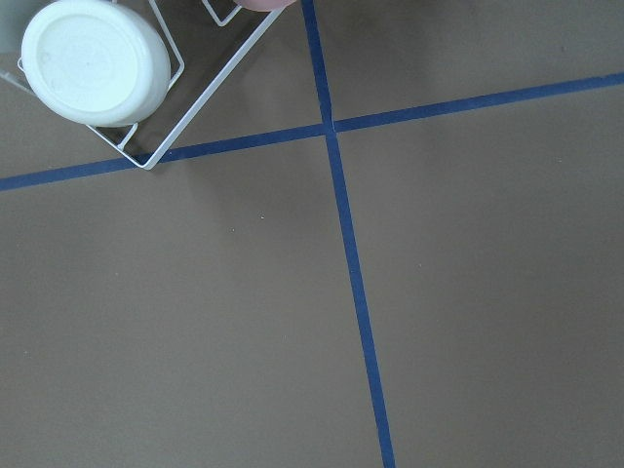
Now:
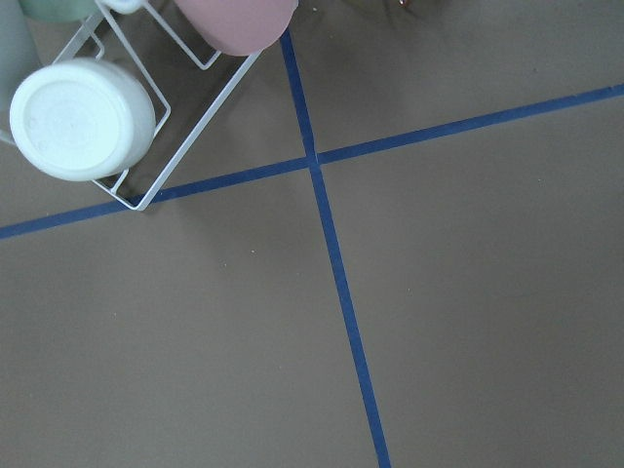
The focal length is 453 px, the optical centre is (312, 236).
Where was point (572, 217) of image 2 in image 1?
[590, 202]
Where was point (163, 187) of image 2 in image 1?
[172, 146]
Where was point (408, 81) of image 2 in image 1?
[432, 51]
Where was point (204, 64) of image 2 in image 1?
[221, 21]
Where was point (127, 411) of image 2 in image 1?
[125, 375]
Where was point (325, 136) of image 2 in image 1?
[343, 104]
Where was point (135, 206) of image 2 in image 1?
[142, 164]
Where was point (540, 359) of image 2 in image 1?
[547, 343]
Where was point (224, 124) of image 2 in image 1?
[239, 84]
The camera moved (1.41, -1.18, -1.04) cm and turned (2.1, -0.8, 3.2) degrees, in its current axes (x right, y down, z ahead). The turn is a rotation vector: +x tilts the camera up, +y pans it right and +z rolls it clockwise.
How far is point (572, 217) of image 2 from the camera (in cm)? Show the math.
Match in image 1: (590, 202)
Lens distortion: small
With the camera's turn undone = (590, 202) rotated by (-2.1, 0.8, -3.2) degrees = (596, 203)
Parallax in x = 596 - 572 = 24 px
Pixels from centre = 596 - 312 = 284 px
Depth = (focal length * move right - pixels from centre * move ahead) / parallax = (453 * 1.41 - 284 * (-1.04)) / 24 = (638.73 - (-295.36)) / 24 = 934.09 / 24 = 38.9 cm
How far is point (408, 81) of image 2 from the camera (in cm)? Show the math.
Match in image 1: (432, 51)
Lens distortion: small
With the camera's turn undone = (432, 51) rotated by (-2.1, 0.8, -3.2) degrees = (427, 63)
Parallax in x = 427 - 408 = 19 px
Pixels from centre = 427 - 312 = 115 px
Depth = (focal length * move right - pixels from centre * move ahead) / parallax = (453 * 1.41 - 115 * (-1.04)) / 19 = (638.73 - (-119.6)) / 19 = 758.33 / 19 = 39.9 cm
